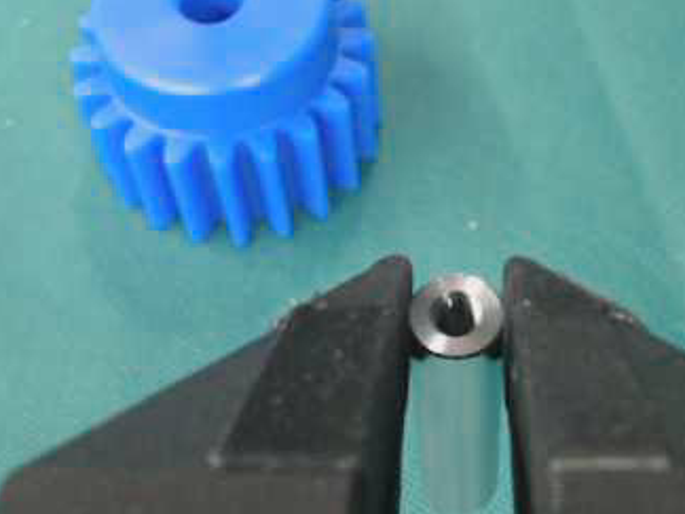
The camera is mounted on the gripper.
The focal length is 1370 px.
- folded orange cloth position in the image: not in this picture
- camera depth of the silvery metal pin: 5.9 inches
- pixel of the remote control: remote control not found
